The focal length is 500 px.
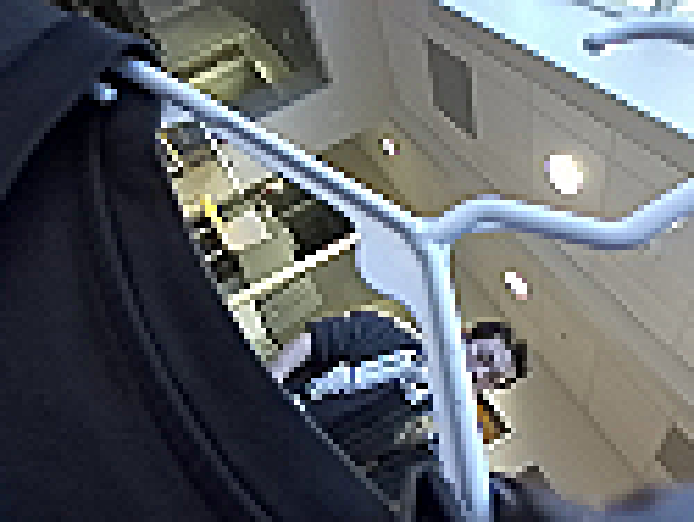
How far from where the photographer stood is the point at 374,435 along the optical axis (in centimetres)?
126.9

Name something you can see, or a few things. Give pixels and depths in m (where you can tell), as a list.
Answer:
- black fabric (52, 347)
- person (363, 380): 1.200 m

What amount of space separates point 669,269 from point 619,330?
52.2 centimetres

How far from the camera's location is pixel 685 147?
1998mm

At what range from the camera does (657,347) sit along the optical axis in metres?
2.592

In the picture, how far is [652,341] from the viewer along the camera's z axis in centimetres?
261.8

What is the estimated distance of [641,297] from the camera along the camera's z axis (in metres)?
2.596

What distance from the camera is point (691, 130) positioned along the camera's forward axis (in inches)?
77.95

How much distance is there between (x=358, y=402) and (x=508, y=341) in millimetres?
572

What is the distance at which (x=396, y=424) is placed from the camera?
1258mm

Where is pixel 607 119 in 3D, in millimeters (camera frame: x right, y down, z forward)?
(1254, -680, 2369)

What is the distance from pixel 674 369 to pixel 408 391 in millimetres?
2011

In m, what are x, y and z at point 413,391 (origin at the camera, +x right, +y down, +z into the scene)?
(0.164, 0.320, 1.208)

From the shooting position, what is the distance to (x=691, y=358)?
2.415m

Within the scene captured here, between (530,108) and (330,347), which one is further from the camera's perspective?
(530,108)

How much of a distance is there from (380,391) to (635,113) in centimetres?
182.1
